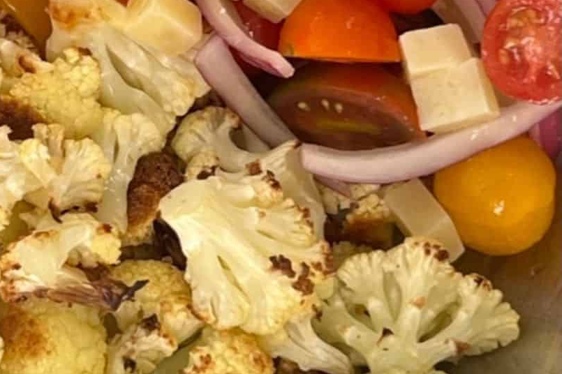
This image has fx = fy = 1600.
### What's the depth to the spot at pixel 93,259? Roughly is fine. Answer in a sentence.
From where the picture was taken, the spot at pixel 93,259 is about 0.30 metres away.

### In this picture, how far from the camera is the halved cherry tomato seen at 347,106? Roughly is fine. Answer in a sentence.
The halved cherry tomato seen at 347,106 appears at a camera distance of 0.33 metres.

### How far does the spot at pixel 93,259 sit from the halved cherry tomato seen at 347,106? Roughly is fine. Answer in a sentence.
The segment joining the halved cherry tomato seen at 347,106 and the spot at pixel 93,259 has a length of 0.07 metres.

